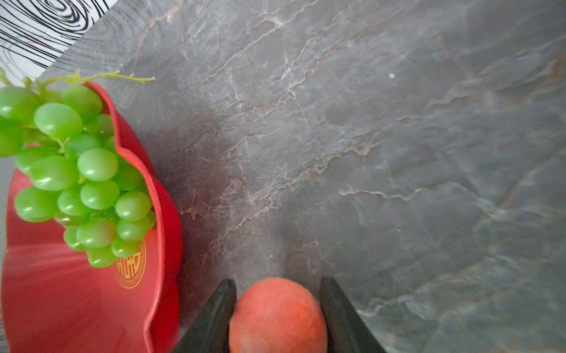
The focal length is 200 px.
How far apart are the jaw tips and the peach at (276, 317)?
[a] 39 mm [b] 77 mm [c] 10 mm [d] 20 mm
d
